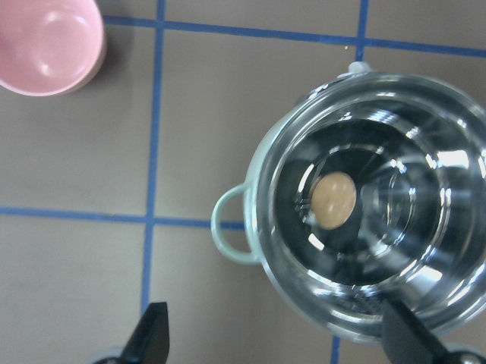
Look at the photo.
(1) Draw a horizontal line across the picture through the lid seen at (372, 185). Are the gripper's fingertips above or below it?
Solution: Below.
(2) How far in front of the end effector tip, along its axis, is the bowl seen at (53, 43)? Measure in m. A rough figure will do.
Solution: 0.27
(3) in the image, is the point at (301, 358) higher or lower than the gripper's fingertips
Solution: Lower.
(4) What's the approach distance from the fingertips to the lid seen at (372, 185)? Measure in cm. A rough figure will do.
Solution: 24
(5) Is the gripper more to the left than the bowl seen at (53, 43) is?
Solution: No.
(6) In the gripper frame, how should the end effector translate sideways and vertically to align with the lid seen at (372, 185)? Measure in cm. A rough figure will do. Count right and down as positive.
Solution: (13, -3)
